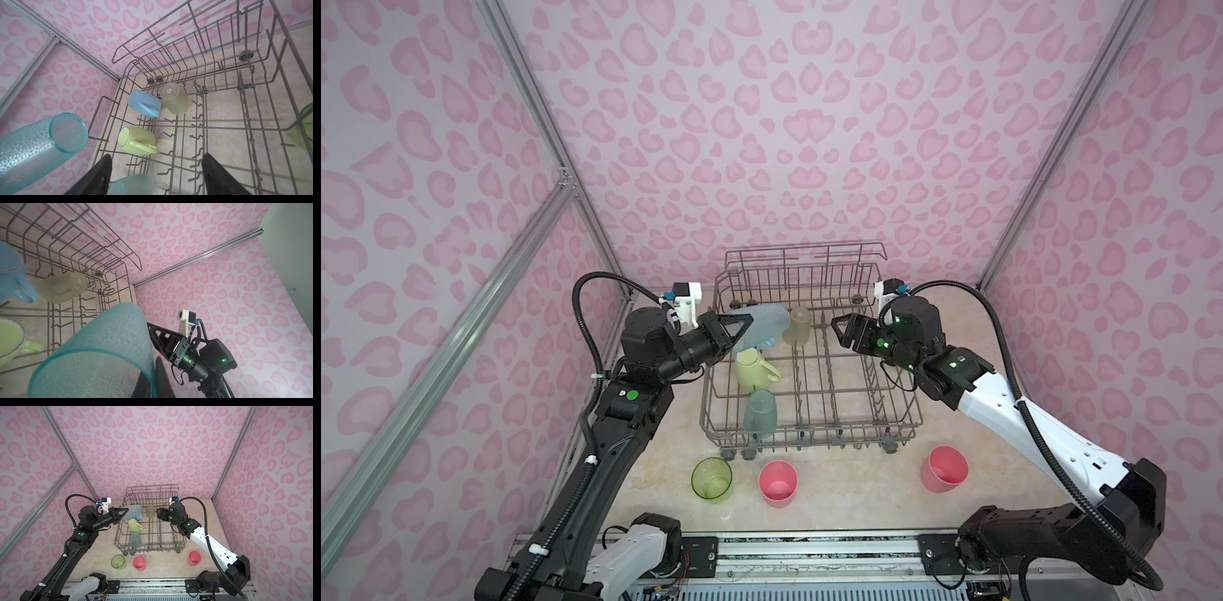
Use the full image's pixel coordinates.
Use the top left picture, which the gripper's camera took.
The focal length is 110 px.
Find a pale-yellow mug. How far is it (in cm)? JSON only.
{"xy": [137, 141], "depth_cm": 31.0}
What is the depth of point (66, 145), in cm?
14.5
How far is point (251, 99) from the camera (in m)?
0.308
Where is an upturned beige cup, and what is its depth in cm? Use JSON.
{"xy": [175, 99], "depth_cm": 29.7}
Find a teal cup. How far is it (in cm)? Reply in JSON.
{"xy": [33, 146], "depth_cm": 12.7}
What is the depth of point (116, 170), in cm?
47.5
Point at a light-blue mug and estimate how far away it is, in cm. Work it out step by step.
Position in the image: (143, 104)
Edges: (129, 97), (160, 110)
Span in the image = √((160 - 129)² + (110 - 97)²) = 34 px
Real span ≈ 11.8 cm
Distance from the camera = focal length × real span / span in the image = 110 × 11.8 / 34 = 38.2 cm
